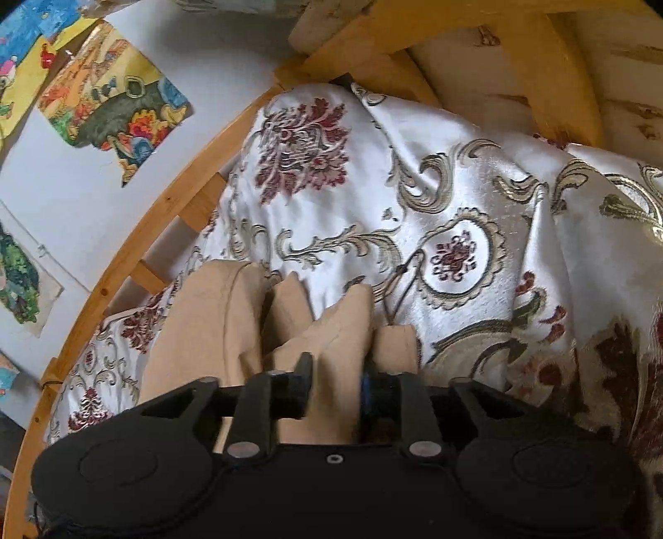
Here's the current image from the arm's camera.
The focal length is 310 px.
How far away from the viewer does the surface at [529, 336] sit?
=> 8.3 cm
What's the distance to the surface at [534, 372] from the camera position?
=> 7.6 cm
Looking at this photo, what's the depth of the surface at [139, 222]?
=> 54.2 cm
